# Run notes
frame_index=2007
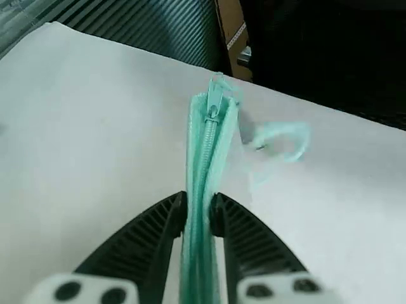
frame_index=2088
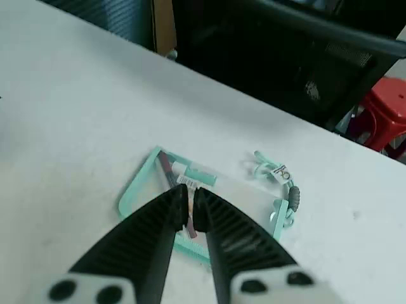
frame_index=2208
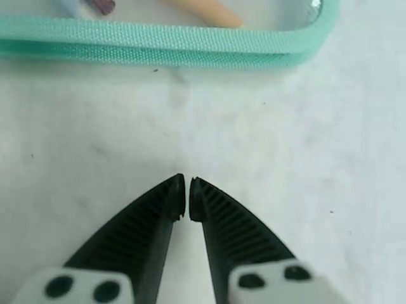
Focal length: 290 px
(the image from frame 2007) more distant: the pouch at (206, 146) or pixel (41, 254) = pixel (41, 254)
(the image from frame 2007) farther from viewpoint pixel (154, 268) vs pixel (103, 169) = pixel (103, 169)
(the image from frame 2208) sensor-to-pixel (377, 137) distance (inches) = 7.0
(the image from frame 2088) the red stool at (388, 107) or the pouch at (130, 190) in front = pouch
